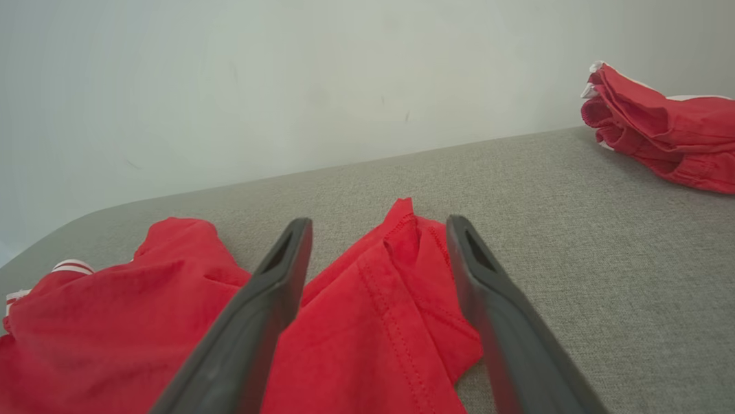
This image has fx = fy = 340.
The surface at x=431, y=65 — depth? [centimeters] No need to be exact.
47 cm

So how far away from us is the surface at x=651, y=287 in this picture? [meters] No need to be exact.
0.17 m

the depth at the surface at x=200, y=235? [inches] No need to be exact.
10 in

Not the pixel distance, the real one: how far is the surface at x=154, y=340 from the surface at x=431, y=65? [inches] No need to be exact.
17 in

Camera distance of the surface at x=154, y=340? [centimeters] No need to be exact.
19 cm

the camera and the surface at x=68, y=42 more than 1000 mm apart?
no

